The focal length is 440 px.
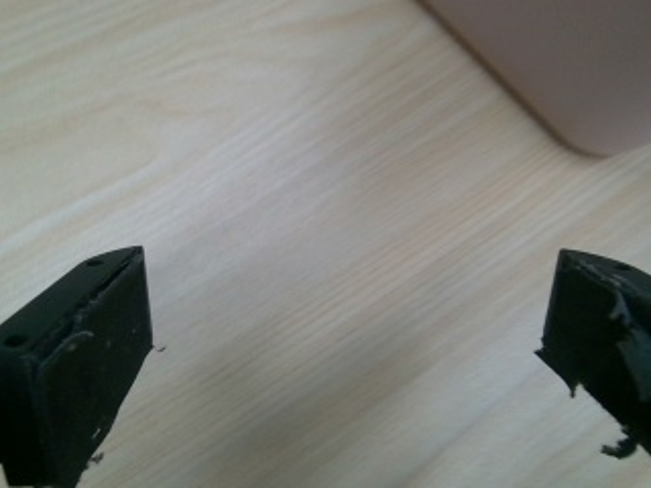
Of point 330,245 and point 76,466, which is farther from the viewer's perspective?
point 330,245

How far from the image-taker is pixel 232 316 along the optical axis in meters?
0.13

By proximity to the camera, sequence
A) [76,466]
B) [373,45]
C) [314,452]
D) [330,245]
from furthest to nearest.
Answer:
[373,45] > [330,245] > [314,452] > [76,466]

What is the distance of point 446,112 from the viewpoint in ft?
0.54

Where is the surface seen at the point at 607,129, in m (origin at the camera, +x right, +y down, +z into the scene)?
(0.094, -0.038, 0.150)

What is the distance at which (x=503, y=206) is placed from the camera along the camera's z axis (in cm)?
15.4

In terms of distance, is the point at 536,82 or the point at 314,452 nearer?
the point at 314,452

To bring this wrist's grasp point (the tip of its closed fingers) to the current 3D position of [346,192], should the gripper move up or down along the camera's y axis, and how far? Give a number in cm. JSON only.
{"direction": "up", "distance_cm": 2.5}

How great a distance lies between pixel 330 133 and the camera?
0.515ft

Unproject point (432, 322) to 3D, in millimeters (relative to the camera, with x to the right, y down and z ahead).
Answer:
(33, 24, 138)

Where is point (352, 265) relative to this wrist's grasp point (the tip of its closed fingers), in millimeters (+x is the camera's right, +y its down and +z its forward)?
(4, -1, 28)

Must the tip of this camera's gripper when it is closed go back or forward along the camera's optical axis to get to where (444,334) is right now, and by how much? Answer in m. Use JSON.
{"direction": "forward", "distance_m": 0.024}

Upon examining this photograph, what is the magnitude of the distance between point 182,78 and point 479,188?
0.11m

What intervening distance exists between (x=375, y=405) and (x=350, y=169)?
0.08m

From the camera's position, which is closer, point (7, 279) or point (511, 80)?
point (7, 279)

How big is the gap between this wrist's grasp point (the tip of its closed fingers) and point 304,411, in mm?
44

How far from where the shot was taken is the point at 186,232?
140 millimetres

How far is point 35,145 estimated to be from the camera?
5.73 inches

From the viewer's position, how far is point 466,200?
0.503 feet

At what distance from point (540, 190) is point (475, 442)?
0.09 meters

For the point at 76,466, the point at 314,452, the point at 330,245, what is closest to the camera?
the point at 76,466

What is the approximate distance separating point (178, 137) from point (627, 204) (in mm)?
159

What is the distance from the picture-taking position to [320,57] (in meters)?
0.17

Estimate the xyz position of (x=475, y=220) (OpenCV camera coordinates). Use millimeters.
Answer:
(50, -8, 151)

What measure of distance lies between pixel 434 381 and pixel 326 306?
3.9 centimetres

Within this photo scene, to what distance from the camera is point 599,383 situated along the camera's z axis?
80 mm

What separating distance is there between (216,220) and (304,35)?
8.3cm
